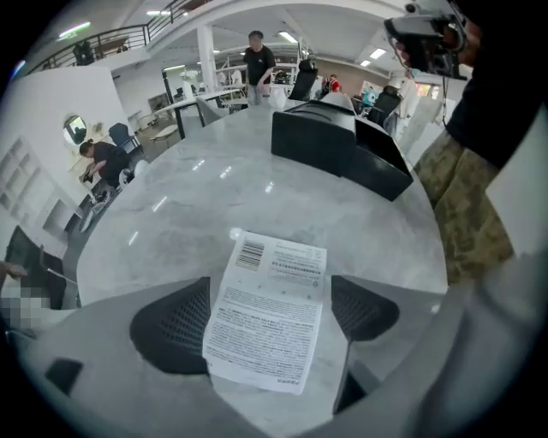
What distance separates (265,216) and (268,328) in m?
0.126

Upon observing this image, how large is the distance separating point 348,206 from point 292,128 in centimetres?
15.4

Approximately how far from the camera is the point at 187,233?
0.150 meters

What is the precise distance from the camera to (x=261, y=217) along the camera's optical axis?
0.167m

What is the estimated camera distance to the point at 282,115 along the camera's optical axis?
0.180 meters

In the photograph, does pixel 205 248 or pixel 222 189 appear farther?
pixel 222 189

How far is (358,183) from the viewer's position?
0.207m

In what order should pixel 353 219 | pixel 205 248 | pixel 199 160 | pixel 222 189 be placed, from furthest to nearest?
pixel 199 160, pixel 222 189, pixel 353 219, pixel 205 248

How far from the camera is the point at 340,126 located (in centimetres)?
15.9

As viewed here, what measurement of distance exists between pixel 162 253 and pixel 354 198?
0.295 meters

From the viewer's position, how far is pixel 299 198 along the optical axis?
187mm

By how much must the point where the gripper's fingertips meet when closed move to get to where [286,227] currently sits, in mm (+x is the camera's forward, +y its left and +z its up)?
(50, -7, 38)

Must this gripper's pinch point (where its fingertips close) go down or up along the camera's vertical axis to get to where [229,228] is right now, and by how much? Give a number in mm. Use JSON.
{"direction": "up", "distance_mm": 36}

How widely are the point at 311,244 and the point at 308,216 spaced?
0.041m

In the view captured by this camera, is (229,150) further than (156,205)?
Yes

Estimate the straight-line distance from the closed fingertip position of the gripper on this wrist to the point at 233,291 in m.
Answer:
0.051

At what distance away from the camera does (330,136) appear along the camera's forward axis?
0.566 ft

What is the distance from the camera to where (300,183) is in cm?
20.4

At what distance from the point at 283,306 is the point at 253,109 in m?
0.683

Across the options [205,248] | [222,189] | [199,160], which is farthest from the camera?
[199,160]

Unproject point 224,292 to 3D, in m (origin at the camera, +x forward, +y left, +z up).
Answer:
(0.110, 0.048, -0.075)

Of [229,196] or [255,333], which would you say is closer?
[255,333]

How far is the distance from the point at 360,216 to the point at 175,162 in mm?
381

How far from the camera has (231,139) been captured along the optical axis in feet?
0.966

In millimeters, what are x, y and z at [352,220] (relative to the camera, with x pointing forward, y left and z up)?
(168, -112, -8)

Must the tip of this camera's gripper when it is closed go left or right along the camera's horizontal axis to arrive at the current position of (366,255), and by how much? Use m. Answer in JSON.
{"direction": "right", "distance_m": 0.109}

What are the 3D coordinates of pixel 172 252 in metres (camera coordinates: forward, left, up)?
(0.135, 0.128, -0.048)
